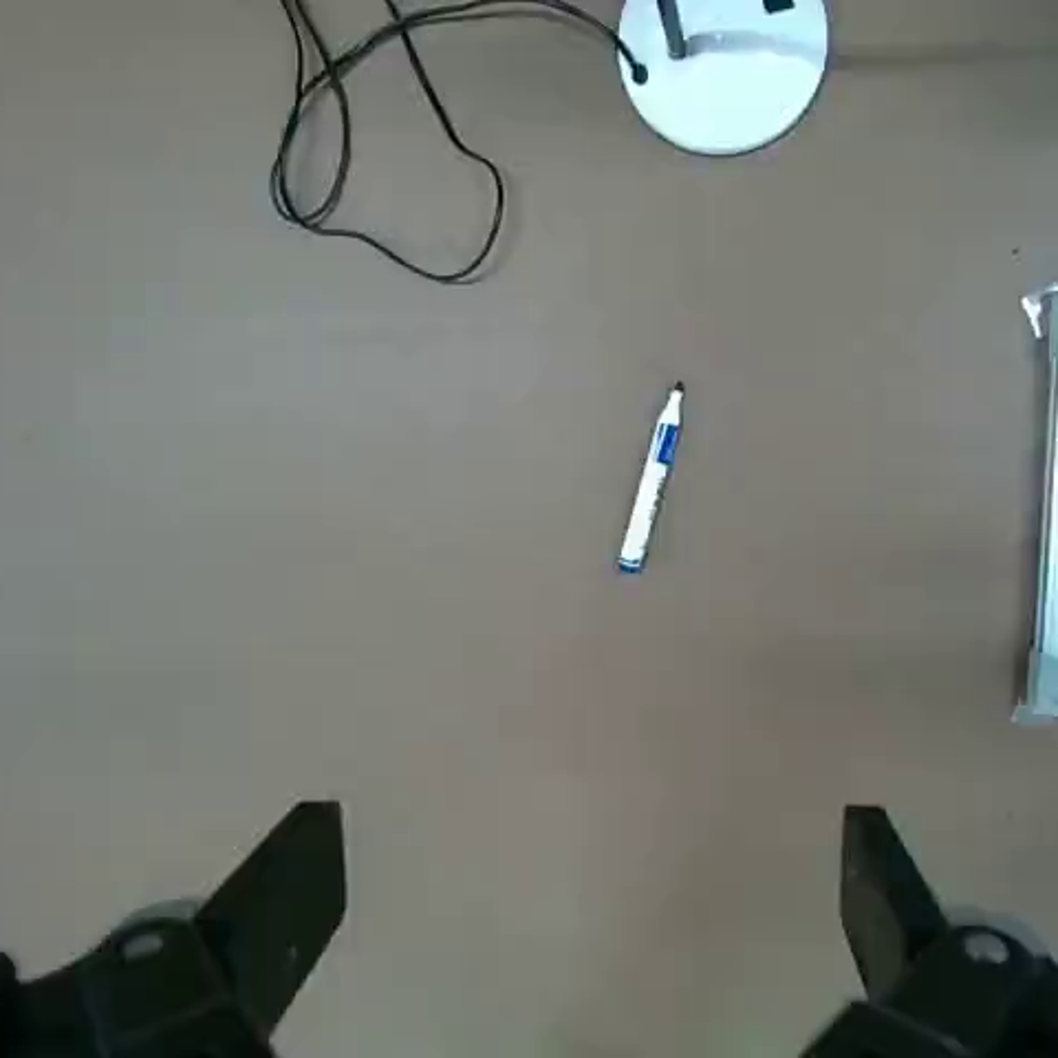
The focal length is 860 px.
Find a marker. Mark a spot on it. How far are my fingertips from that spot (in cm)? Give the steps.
Where the fingertips would meet: pixel (597, 818), depth ≈ 15.6 cm
Marker: pixel (671, 419), depth ≈ 59.1 cm
Forward = object depth - fingertip depth = 59.1 - 15.6 = 43.5 cm
Right of the fingertips ≈ 2.8 cm
Down from the fingertips ≈ -13.4 cm
Straight-line distance = √(forward² + right² + down²) = √(43.5² + 2.8² + (-13.4)²) = 45.6 cm
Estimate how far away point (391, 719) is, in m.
0.63
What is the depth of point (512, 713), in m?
0.63
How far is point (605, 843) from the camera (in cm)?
63.6
